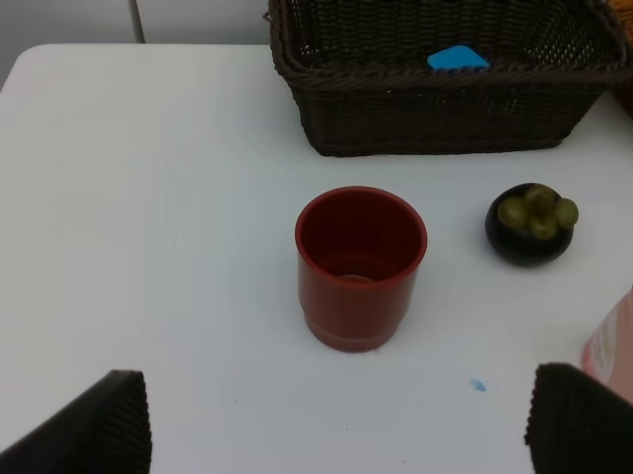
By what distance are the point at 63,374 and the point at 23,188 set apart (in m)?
0.194

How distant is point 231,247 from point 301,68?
0.154 metres

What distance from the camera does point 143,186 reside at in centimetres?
53.3

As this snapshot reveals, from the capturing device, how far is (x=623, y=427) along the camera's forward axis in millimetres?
84

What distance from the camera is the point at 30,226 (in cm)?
49.9

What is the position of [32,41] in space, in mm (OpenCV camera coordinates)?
(-329, -225, 708)

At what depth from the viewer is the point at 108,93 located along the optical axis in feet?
2.023

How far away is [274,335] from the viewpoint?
0.439m

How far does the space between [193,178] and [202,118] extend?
0.083 metres

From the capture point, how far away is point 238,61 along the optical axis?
0.660 metres

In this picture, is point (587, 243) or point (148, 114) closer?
point (587, 243)

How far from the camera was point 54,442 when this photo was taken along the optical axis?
0.268 ft

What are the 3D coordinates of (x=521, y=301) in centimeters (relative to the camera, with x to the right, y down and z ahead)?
(15.9, 5.1, 46.5)

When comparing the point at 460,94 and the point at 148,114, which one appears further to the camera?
the point at 148,114

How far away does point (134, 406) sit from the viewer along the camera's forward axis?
0.102m

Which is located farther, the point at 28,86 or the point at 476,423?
the point at 28,86

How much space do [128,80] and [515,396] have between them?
480 mm
